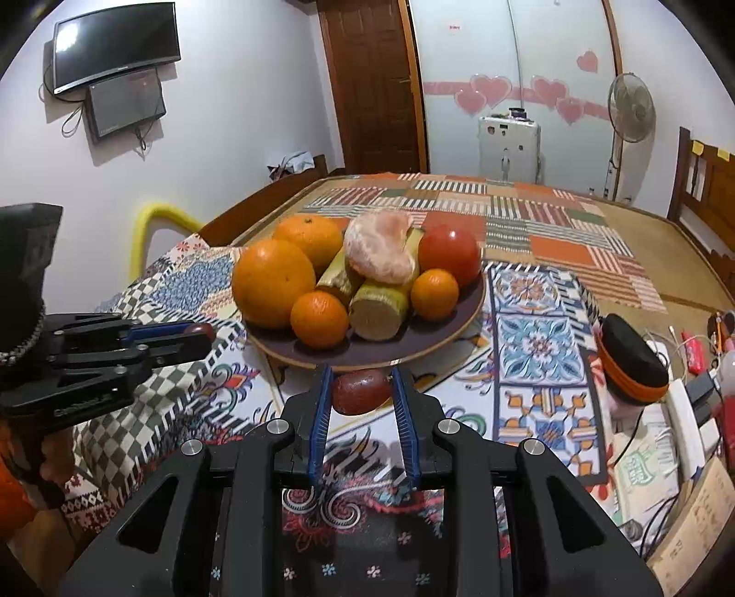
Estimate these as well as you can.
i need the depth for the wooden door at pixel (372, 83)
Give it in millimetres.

2033 mm.

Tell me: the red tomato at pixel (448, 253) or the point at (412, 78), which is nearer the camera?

The red tomato at pixel (448, 253).

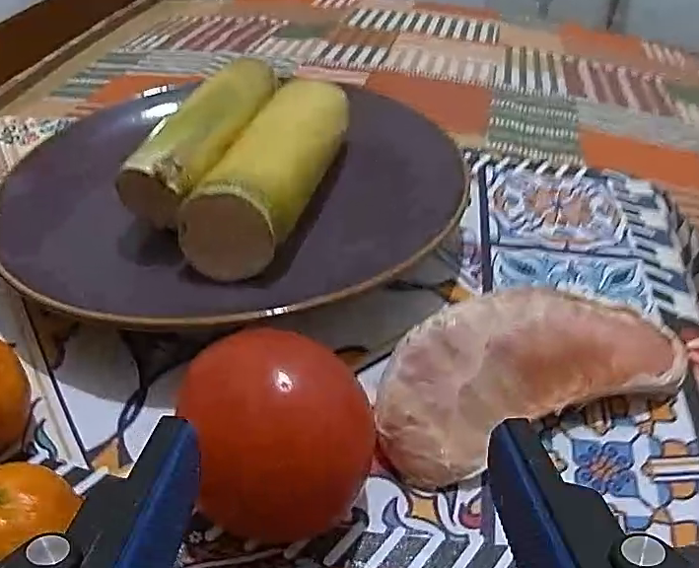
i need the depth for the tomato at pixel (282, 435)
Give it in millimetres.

121 mm.

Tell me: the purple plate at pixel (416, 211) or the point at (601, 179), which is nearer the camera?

The purple plate at pixel (416, 211).

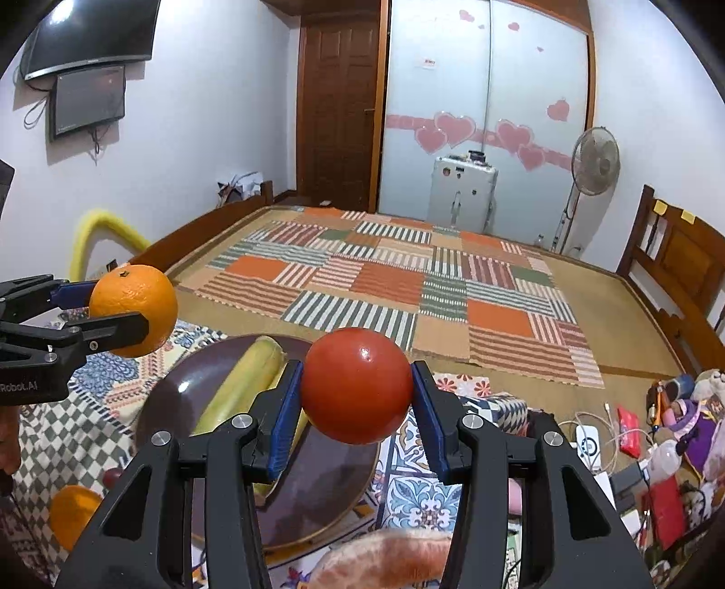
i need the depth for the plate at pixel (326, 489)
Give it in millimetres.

151 mm.

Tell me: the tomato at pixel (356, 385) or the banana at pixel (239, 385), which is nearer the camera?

The tomato.

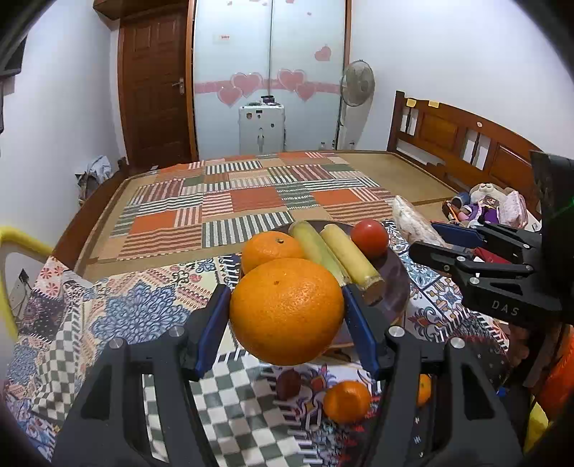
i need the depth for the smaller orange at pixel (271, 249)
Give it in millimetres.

210 mm.

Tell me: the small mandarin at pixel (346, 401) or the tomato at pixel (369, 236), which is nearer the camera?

The small mandarin.

